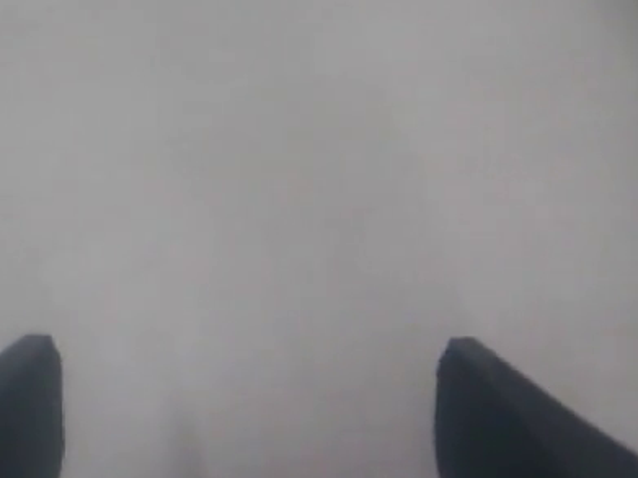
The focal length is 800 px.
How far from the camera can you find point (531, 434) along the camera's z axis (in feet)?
0.301

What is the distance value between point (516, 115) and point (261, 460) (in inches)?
5.48

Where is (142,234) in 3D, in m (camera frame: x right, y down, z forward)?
(-0.056, -0.001, 0.251)

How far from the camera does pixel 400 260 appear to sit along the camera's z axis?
25.5 cm

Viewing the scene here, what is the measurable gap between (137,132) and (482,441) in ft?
0.612

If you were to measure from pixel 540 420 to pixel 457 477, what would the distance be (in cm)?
2.4

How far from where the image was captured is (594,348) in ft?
0.820

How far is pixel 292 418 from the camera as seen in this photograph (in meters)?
0.237

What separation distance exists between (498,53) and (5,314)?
18.4cm

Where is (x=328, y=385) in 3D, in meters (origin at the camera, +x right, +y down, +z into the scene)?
(0.003, 0.043, 0.241)

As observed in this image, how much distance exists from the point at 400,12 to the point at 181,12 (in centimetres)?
7.7

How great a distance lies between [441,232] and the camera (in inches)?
10.19

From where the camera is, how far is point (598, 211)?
264mm

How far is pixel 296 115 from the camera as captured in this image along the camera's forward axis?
0.881 feet

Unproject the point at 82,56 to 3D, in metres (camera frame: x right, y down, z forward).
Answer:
(-0.082, -0.063, 0.270)

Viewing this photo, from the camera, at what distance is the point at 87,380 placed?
0.236m

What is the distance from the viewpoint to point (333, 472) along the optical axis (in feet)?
0.766

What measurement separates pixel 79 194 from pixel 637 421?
181mm
